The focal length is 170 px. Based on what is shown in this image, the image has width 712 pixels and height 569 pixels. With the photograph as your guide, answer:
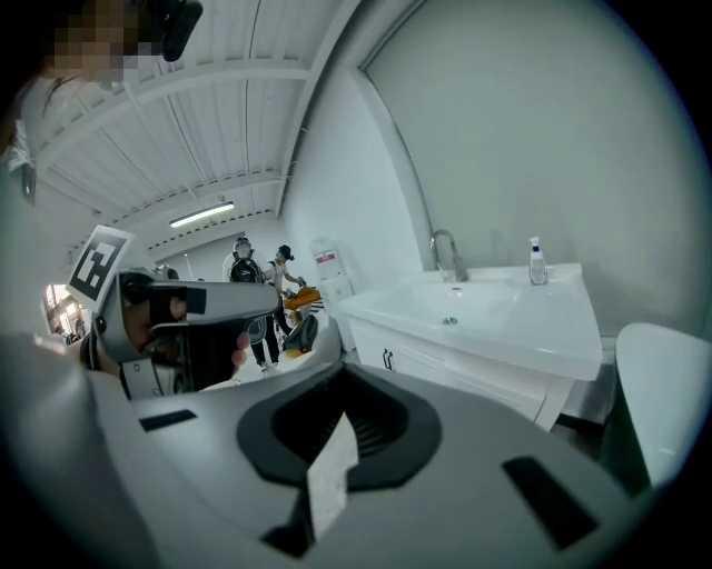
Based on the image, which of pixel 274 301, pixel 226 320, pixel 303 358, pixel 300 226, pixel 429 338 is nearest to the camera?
pixel 226 320

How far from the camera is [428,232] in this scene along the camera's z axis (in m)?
0.976

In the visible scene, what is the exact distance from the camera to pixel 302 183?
7.093 ft

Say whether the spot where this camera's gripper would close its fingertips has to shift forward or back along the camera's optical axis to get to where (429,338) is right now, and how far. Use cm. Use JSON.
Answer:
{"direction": "forward", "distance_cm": 31.7}

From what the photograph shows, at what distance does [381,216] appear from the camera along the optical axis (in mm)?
1115

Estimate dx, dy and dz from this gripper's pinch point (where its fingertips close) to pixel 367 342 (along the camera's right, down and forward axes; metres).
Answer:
(0.095, 0.258, 0.758)

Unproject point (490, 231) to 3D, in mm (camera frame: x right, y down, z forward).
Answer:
(692, -264, 676)

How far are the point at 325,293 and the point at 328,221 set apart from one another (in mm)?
824

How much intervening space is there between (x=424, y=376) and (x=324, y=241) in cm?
157.9

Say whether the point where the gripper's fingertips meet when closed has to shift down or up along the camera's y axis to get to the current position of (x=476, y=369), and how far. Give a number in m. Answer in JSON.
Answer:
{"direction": "down", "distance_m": 0.165}

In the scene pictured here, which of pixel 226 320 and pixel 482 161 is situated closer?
pixel 226 320

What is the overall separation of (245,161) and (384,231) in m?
2.356

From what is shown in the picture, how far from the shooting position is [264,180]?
229.3 cm

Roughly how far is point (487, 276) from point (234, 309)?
851 mm

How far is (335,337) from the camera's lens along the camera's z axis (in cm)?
165.9

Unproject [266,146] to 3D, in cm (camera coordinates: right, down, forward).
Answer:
(-114.2, -187.3, 173.9)

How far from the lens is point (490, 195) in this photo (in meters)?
0.611

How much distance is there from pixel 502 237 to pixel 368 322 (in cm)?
77.7

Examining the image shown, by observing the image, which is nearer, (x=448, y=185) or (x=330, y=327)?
(x=448, y=185)

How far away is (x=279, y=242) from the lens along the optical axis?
390.5 cm

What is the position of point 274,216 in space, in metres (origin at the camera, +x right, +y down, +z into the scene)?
(-1.928, -1.722, 3.832)

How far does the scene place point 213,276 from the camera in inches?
126.65

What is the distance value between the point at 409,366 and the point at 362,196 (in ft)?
3.888

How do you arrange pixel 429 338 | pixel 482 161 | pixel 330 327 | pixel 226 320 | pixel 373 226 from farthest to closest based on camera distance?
pixel 330 327, pixel 373 226, pixel 482 161, pixel 429 338, pixel 226 320

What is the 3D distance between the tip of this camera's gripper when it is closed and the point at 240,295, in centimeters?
8.7

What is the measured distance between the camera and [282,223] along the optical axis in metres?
3.907
